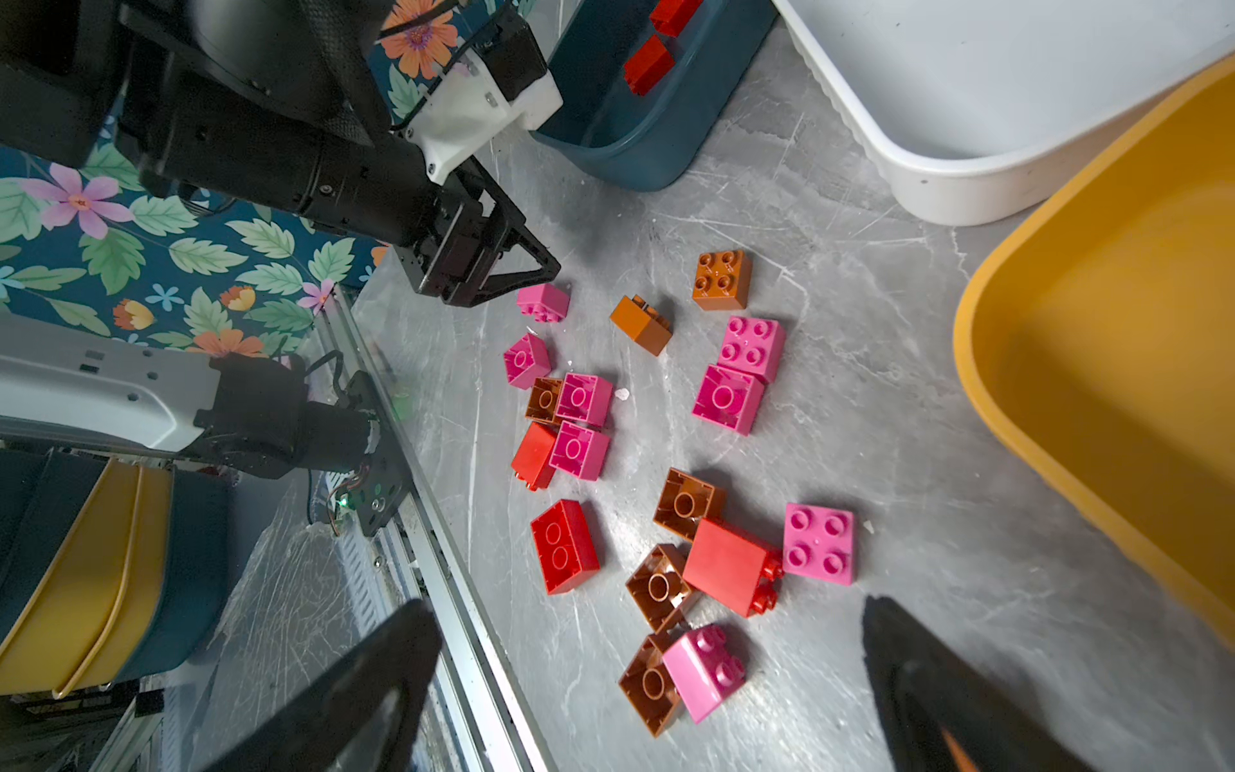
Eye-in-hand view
Which has more distance from the camera: the white container near <979, 94> or the yellow bin near <1095, 317>?
Answer: The white container is deeper.
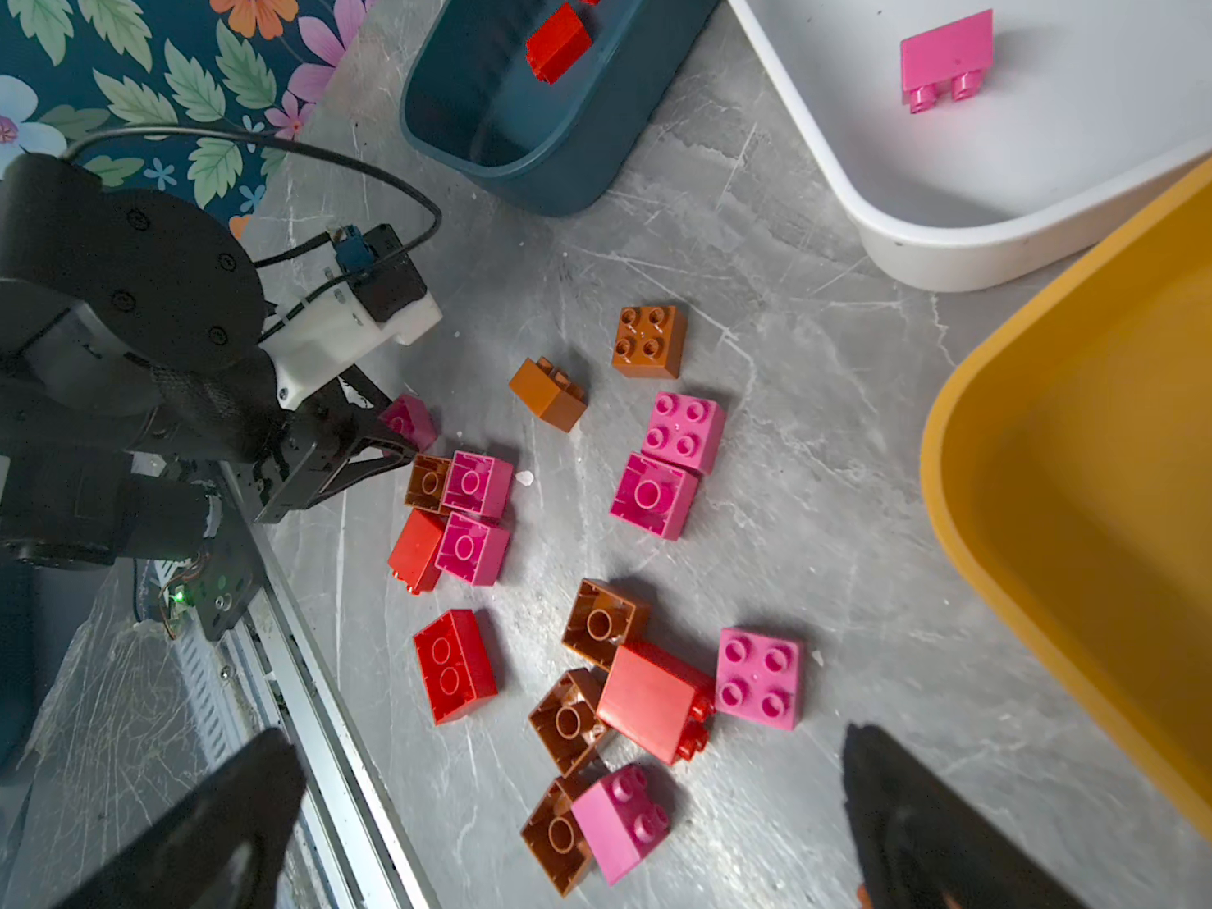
Which has more distance from the camera: the pink brick near <756, 663> or the red lego near <456, 666>?
Answer: The red lego is deeper.
